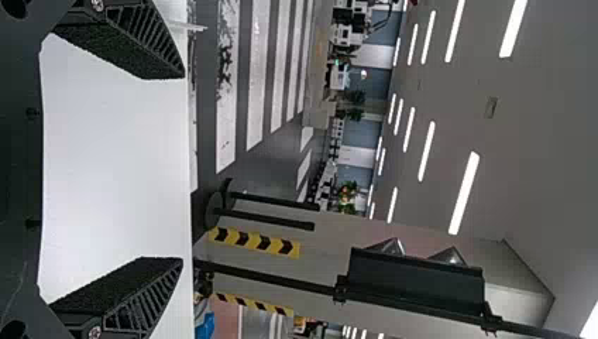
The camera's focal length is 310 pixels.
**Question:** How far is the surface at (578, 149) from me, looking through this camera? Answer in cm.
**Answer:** 220.6 cm

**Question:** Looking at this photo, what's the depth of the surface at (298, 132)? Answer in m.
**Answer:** 6.377 m

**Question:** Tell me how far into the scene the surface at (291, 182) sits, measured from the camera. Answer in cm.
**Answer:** 645.3 cm

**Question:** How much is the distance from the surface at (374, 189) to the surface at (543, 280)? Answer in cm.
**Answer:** 1108.0 cm

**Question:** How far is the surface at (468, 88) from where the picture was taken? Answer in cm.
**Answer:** 451.5 cm

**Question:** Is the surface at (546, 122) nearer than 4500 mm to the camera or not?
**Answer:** yes

